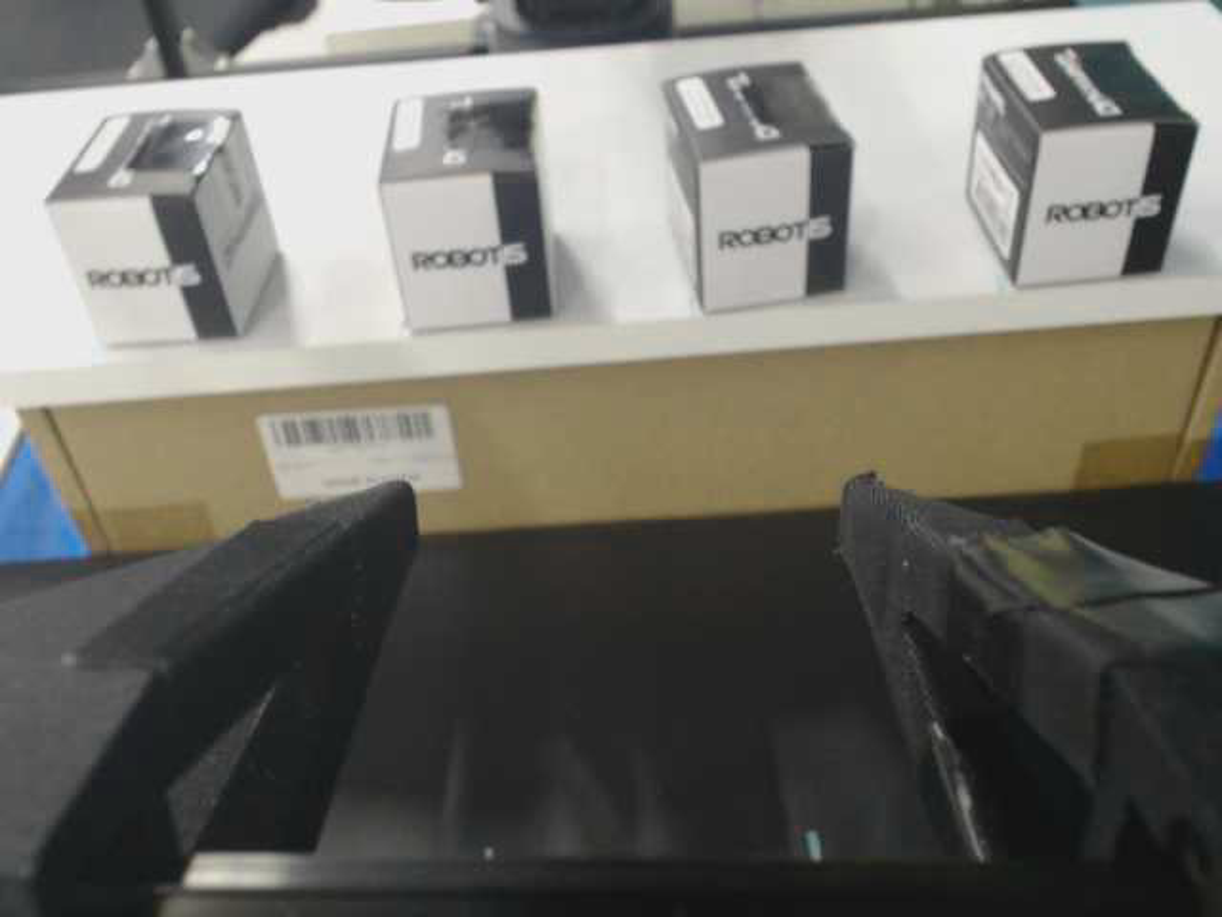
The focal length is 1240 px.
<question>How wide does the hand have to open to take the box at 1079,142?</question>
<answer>roughly 7.0 centimetres</answer>
